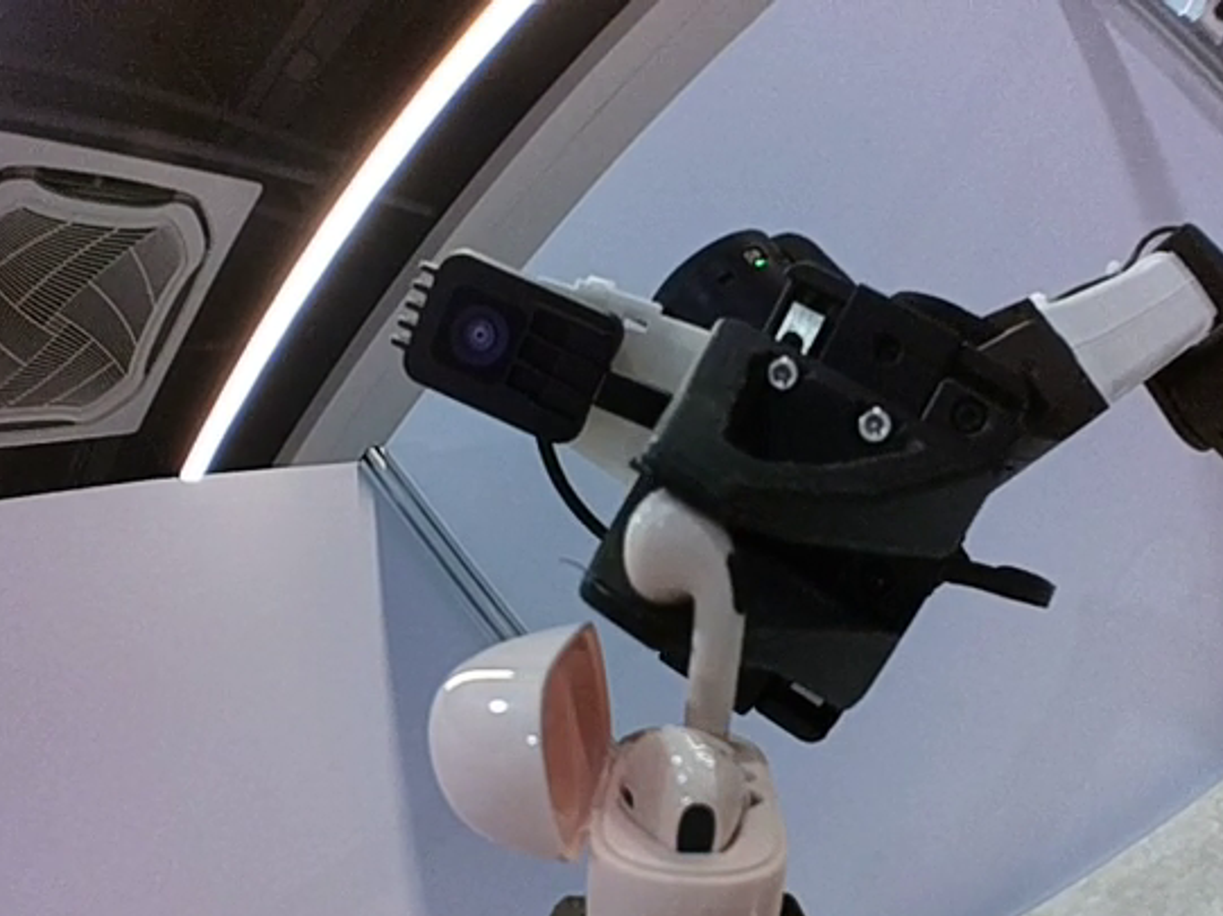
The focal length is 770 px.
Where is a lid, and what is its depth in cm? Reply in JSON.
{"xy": [521, 733], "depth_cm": 7.2}
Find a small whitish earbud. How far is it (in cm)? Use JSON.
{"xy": [674, 548], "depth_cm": 9.4}
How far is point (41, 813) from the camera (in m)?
0.391
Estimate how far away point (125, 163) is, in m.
1.350
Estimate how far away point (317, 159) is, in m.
1.898
